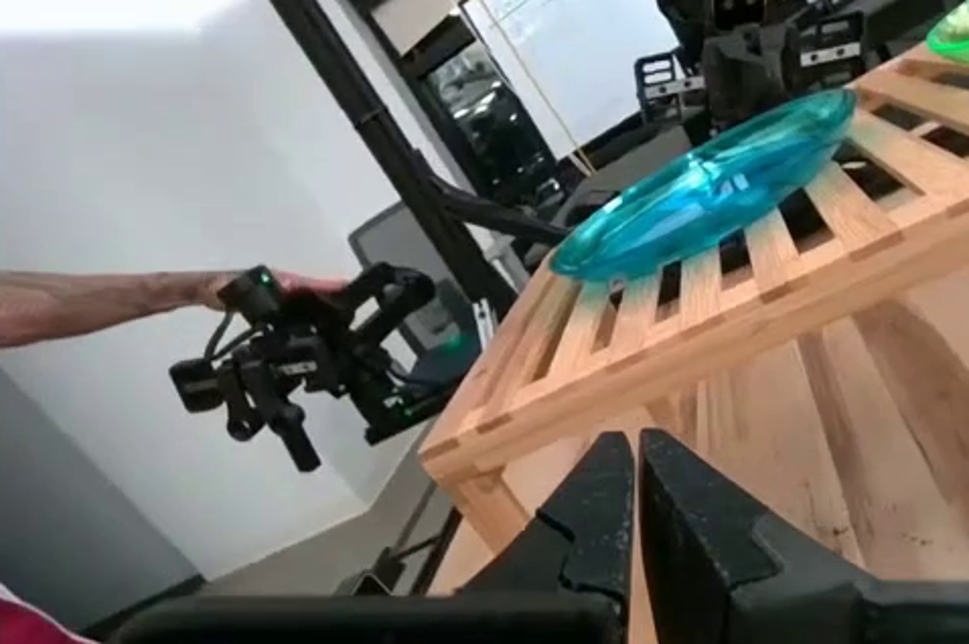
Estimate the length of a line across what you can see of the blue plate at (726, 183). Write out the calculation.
True size ≈ 13.5 cm
Edges: (570, 275), (855, 107)
Apparent size = √((855 − 570)² + (275 − 107)²) = 331 px
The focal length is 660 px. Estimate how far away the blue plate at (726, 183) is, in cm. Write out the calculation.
Distance = focal length × true size ÷ apparent size = 660 × 13.5 ÷ 331 = 26.9 cm
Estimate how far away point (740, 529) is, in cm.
7.0
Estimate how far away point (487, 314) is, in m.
0.838
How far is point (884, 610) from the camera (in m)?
0.036
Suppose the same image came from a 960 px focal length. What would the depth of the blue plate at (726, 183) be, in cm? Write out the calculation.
Distance = focal length × true size ÷ apparent size = 960 × 13.5 ÷ 331 = 39.2 cm
